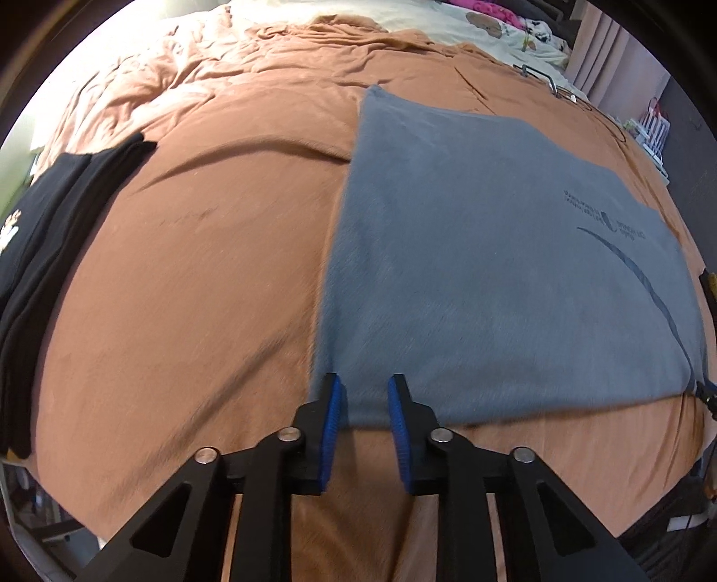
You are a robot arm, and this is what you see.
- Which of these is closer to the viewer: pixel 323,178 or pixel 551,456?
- Pixel 551,456.
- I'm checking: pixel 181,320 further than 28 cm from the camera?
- No.
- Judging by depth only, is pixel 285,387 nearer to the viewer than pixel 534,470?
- No.
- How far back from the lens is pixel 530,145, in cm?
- About 23.3 cm.
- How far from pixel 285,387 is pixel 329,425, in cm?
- About 4.6 cm.
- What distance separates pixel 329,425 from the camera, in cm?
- About 8.4 cm.
